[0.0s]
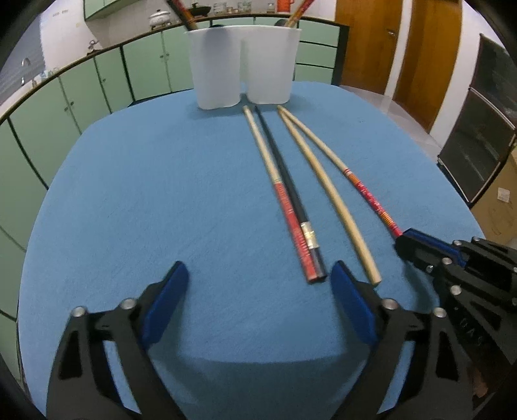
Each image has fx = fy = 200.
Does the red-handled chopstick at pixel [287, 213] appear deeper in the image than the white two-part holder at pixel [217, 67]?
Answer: no
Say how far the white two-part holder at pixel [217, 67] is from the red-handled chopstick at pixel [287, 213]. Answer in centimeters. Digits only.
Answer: 20.8
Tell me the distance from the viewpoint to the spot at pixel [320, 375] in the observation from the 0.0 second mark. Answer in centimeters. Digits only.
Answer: 7.8
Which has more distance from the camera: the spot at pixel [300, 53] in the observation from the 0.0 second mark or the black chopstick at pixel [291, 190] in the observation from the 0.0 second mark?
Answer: spot at pixel [300, 53] in the observation from the 0.0 second mark
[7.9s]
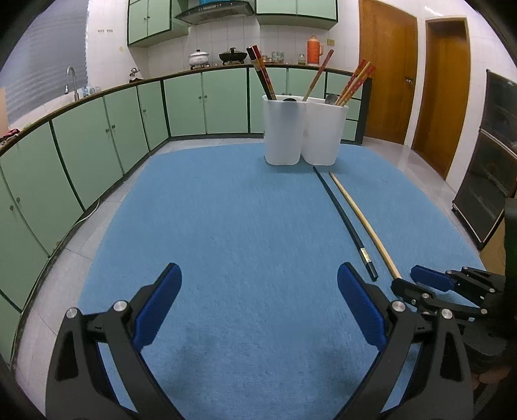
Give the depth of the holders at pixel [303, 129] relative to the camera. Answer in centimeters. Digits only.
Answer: 32.2
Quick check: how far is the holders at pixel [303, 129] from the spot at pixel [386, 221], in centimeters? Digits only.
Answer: 20.6
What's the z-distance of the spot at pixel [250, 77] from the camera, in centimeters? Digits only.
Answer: 154.7
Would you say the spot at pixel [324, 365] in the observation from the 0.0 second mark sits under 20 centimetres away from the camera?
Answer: yes
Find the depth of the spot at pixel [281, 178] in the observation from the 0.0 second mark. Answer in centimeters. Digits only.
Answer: 16.3
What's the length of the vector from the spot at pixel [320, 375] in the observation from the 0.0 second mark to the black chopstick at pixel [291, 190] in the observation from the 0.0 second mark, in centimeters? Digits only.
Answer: 13.0
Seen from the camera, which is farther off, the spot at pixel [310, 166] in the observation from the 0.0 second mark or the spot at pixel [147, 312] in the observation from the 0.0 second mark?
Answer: spot at pixel [310, 166] in the observation from the 0.0 second mark
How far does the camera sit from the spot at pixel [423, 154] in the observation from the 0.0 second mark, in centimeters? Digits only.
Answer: 21.2
